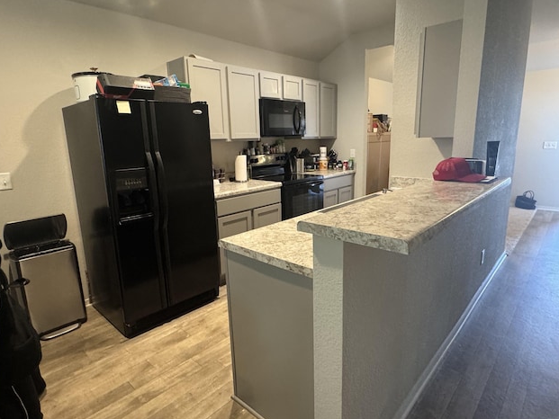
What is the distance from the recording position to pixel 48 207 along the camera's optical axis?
2551 millimetres

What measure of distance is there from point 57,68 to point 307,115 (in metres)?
2.73

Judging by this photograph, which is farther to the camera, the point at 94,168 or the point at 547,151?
the point at 547,151

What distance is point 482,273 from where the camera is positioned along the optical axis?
2.76 metres

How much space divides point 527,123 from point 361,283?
622cm

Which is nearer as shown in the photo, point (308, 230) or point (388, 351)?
point (308, 230)

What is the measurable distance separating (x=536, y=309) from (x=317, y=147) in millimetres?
3255

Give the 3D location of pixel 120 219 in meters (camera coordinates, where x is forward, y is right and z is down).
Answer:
(2.19, -1.08, 0.07)

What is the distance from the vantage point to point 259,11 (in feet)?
10.7

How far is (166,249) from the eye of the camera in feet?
8.01

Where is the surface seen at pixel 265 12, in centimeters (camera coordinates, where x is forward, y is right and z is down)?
(330, -14, -202)

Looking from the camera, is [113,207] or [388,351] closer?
[388,351]

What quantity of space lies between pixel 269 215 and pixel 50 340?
207 cm

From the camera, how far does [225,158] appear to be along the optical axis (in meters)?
3.72

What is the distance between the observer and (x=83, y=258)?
2.75 m

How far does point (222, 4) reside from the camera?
299 centimetres

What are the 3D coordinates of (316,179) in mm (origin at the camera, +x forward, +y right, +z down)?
(3931, 448, -367)

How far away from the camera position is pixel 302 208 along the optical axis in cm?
383

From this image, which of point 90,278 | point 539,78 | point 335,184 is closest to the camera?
point 90,278

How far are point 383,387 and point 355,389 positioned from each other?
306 mm

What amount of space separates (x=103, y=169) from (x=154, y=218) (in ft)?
1.55

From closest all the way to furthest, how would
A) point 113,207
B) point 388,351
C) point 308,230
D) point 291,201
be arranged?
point 308,230 → point 388,351 → point 113,207 → point 291,201

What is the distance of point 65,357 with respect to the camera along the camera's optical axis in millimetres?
2165
